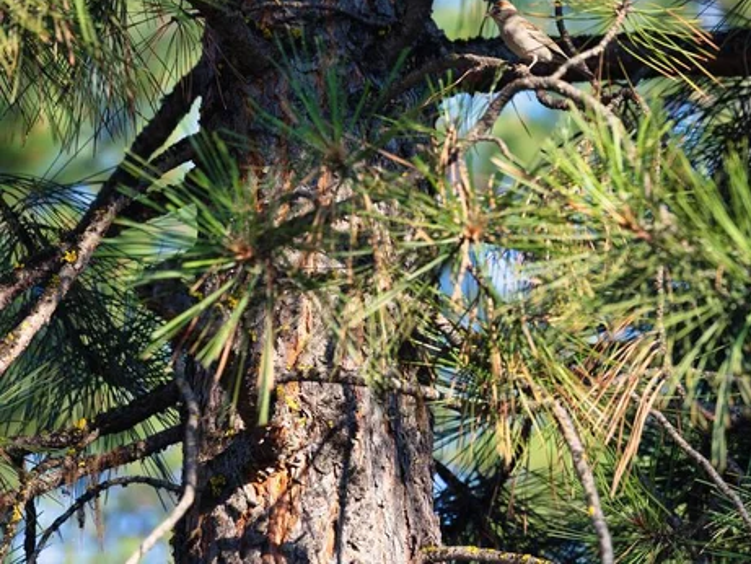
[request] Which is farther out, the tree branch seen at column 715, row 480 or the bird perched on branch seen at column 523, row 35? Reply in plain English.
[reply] Out of the tree branch seen at column 715, row 480 and the bird perched on branch seen at column 523, row 35, the one further from the camera is the bird perched on branch.
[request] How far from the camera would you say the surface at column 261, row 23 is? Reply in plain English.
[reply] The picture puts the surface at column 261, row 23 at a depth of 3.51 m.
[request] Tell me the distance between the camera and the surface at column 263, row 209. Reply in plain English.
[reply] The surface at column 263, row 209 sits 2.74 m from the camera.
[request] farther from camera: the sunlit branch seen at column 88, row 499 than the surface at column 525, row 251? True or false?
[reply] True
